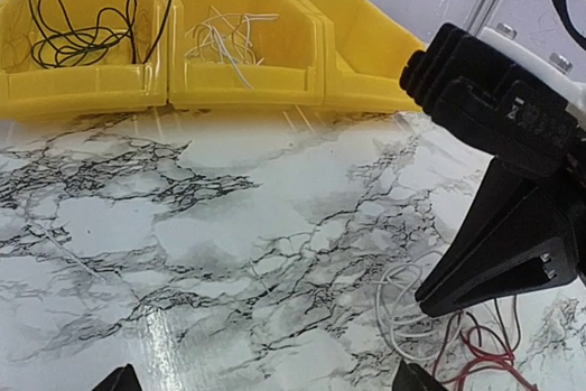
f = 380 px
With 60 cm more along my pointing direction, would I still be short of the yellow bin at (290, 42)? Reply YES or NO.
NO

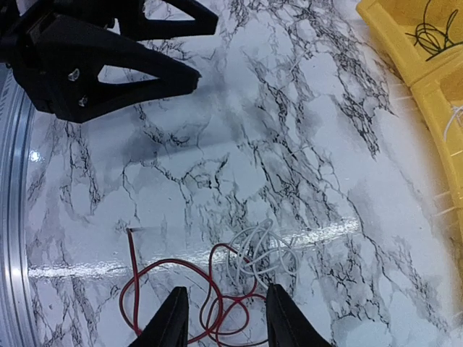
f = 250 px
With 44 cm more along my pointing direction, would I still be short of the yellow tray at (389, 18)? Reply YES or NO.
NO

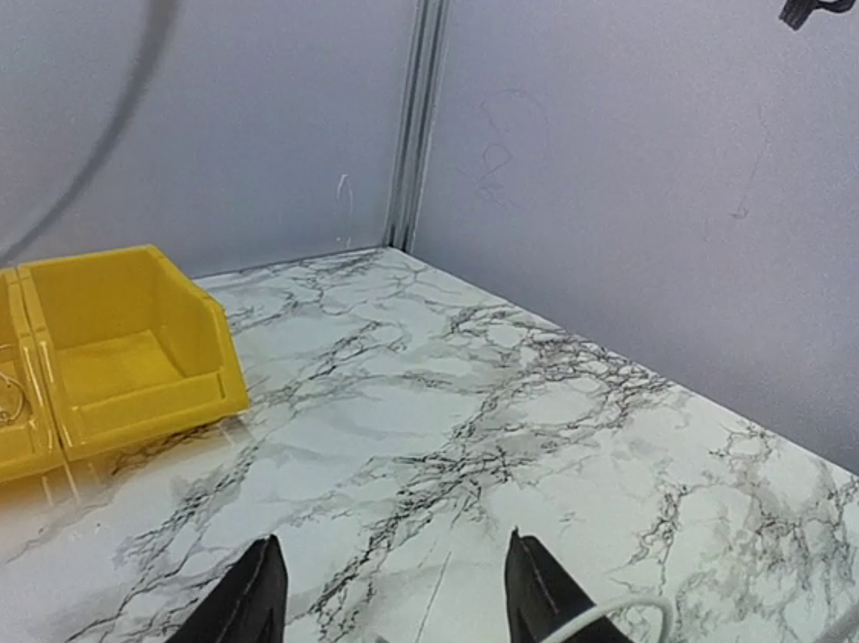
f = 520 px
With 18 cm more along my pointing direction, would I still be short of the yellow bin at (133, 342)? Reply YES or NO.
YES

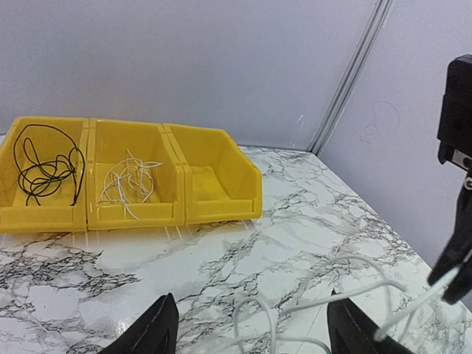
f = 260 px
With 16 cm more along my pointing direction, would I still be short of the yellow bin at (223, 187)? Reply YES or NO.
YES

